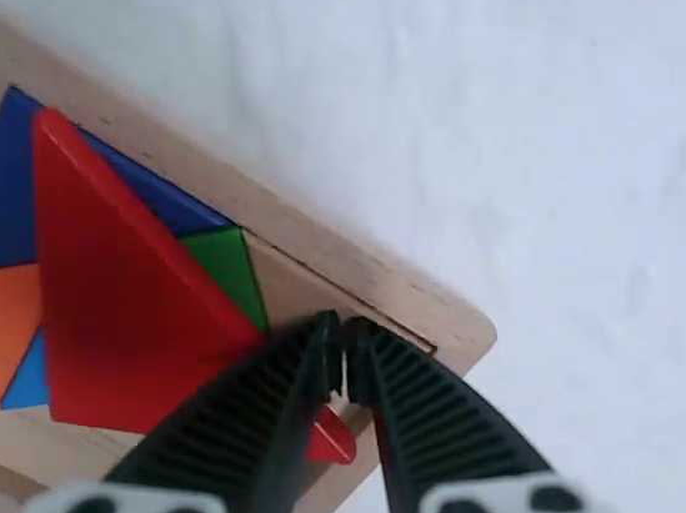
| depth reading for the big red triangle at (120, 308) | 13 cm. |
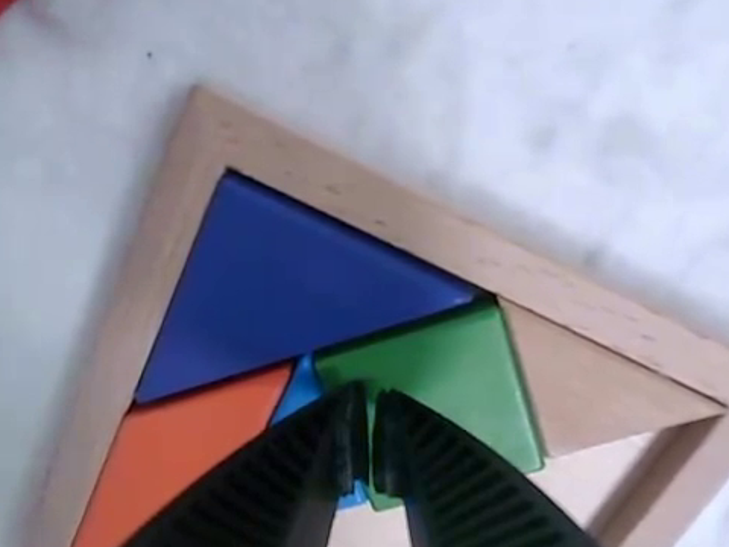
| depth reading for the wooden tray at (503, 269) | 12 cm. |
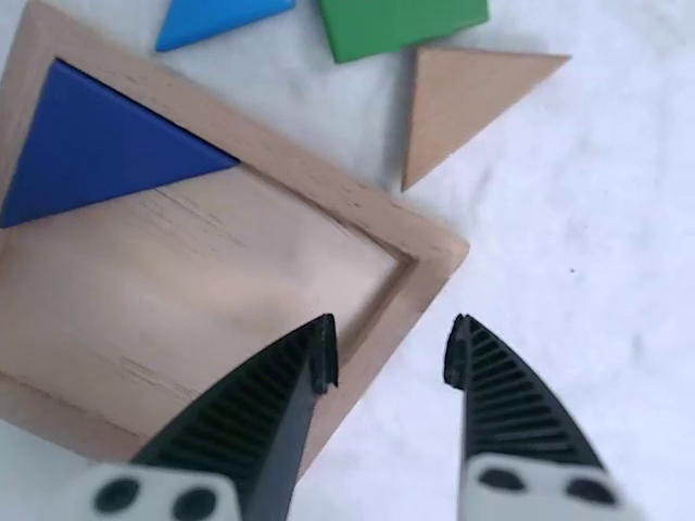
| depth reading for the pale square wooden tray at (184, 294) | 15 cm. |
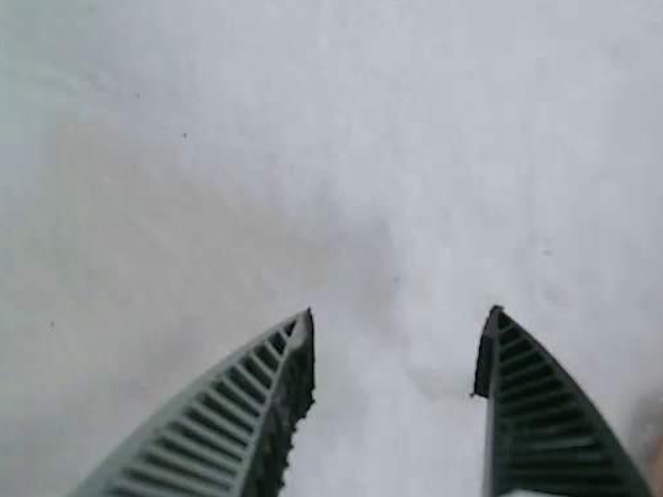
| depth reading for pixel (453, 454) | 15 cm. |
